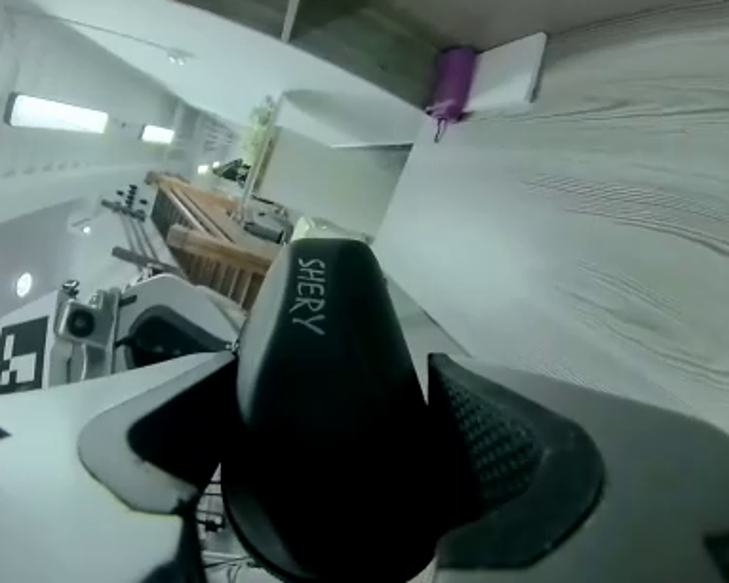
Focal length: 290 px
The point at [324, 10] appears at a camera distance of 0.336 m.
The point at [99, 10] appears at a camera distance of 0.474 m.
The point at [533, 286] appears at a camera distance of 0.306 m.
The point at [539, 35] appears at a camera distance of 0.286 m.
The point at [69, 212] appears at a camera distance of 2.743 m.
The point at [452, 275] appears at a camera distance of 0.426 m.
